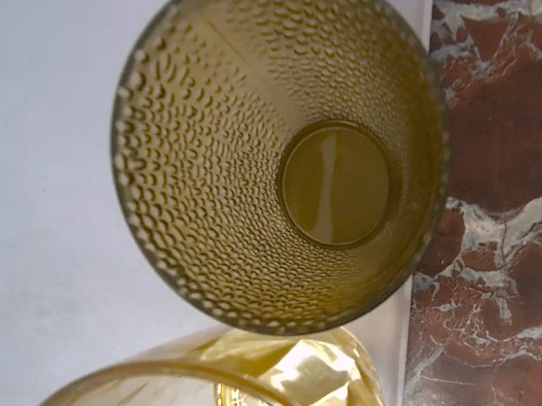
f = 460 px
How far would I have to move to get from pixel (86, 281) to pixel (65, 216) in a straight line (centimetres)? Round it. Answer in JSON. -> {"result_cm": 3}
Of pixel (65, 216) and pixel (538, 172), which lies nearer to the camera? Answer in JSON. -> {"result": "pixel (538, 172)"}
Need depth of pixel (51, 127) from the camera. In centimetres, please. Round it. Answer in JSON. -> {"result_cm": 24}
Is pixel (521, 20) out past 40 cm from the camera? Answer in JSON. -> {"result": false}
